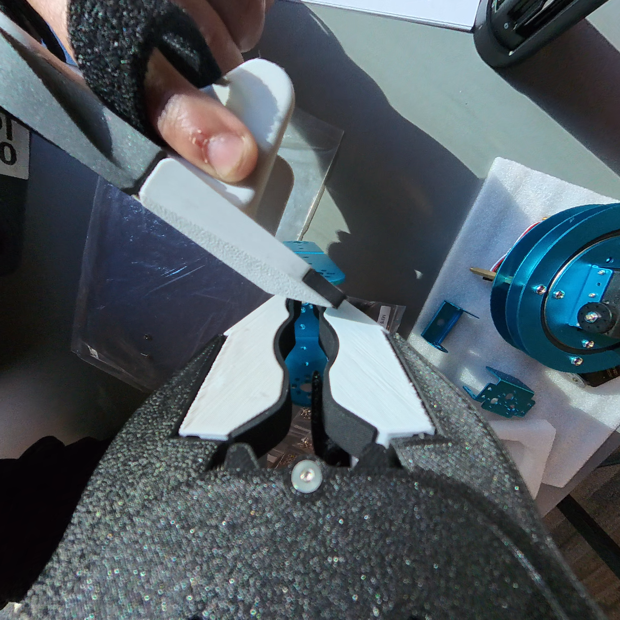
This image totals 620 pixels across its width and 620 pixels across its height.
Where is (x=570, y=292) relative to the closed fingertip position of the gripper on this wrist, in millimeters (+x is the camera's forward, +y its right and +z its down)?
(25, 178, 3)

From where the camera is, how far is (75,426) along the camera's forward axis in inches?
12.32

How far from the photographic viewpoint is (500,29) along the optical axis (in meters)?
0.174

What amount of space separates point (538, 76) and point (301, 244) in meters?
0.228

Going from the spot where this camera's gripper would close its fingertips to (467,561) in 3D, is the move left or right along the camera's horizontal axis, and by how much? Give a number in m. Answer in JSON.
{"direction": "right", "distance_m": 0.026}

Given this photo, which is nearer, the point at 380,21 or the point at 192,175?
the point at 192,175

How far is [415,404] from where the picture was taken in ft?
0.229

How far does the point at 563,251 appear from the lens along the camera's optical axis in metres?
0.167

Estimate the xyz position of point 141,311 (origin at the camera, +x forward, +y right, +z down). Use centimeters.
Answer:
(26.4, -17.1, 0.1)

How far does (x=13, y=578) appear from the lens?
0.221 meters

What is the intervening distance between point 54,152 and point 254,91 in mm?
248

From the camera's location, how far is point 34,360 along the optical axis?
0.283m

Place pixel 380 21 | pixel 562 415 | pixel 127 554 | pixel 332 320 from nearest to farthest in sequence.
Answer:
pixel 127 554
pixel 332 320
pixel 380 21
pixel 562 415

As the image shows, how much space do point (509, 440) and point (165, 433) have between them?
38.0cm

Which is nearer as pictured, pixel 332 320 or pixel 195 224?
pixel 195 224

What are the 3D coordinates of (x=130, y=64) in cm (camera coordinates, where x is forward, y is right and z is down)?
(6.3, -4.3, -5.9)

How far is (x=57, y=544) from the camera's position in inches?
9.40

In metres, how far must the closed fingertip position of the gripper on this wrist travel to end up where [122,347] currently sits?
0.241

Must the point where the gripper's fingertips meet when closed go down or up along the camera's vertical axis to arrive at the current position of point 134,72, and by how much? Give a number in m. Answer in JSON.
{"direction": "up", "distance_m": 0.043}

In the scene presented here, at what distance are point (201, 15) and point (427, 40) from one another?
191 mm

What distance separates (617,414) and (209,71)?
19.00 inches

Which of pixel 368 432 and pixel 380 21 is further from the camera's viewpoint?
pixel 380 21

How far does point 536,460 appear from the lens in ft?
1.002

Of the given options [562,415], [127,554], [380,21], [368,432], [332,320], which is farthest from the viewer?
[562,415]

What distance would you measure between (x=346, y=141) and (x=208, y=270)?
168 millimetres

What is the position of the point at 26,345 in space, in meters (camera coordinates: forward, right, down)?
(0.277, -0.301, 0.038)

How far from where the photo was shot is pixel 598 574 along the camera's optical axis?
1.705 m
